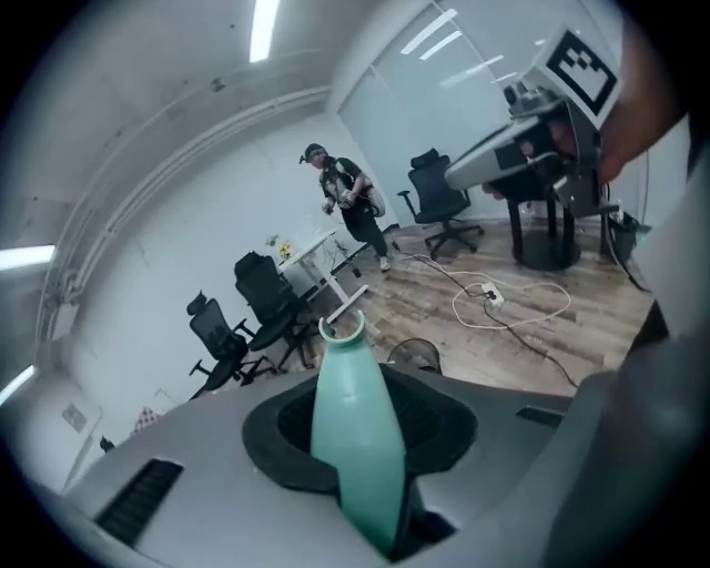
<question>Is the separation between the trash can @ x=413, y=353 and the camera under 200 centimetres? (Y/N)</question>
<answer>Y</answer>
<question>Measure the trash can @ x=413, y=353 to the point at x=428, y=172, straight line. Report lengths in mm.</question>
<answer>1906 millimetres</answer>
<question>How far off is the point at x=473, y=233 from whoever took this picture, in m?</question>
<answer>1.599 metres</answer>
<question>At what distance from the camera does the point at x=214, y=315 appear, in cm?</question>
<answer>145.3 centimetres</answer>
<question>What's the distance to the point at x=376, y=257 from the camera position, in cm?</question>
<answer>244.0 centimetres</answer>
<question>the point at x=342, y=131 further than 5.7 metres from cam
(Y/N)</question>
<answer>N</answer>
